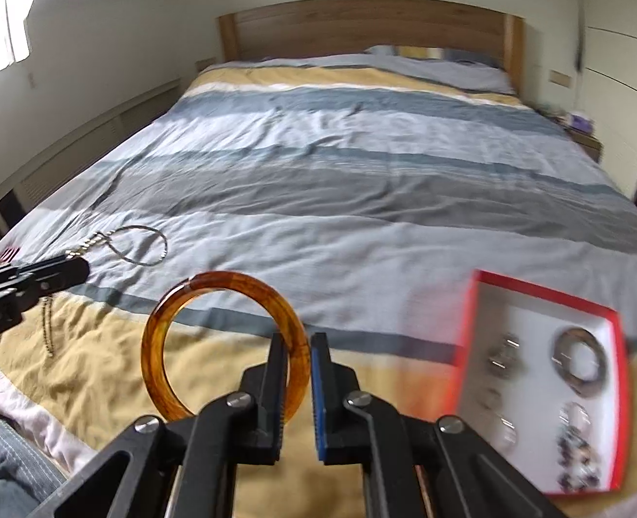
Could you estimate how far the spot at pixel x=275, y=107 is from the camera?
A: 0.925 metres
B: 1.588 metres
A
Please verify whether the lens is less than 2 metres from the spot at pixel x=472, y=59.
A: Yes
B: No
A
Need depth of the wooden headboard at x=366, y=27 from the camera.
A: 2.369 metres
B: 0.720 metres
C: 4.298 metres
D: 1.306 metres
D
I'm trying to figure out if the spot at pixel x=205, y=340 or the spot at pixel x=525, y=426 is closer to the camera. Which?
A: the spot at pixel x=525, y=426
B: the spot at pixel x=205, y=340
A
What's the camera depth reading for the box at x=464, y=339?
A: 0.057 metres
B: 0.117 metres
C: 0.239 metres
C
depth of the spot at pixel x=378, y=111
A: 1.593 metres
B: 0.827 metres
B
